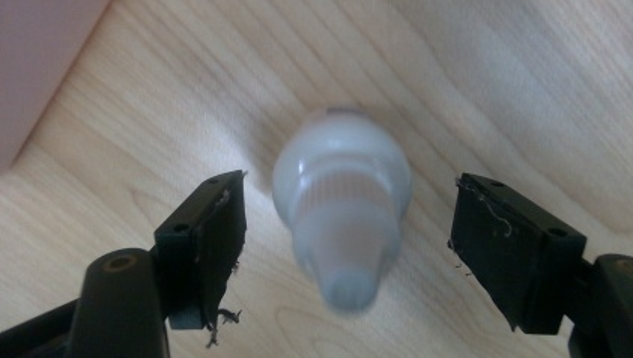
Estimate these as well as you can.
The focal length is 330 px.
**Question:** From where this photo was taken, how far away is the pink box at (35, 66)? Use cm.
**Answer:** Approx. 11.1 centimetres

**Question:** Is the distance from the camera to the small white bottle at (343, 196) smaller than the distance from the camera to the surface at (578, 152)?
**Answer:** Yes

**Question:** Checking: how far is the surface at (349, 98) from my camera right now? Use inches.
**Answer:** Approx. 4.4 inches

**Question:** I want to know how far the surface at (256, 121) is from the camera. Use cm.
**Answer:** Approx. 11.5 centimetres

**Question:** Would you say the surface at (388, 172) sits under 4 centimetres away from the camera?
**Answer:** No

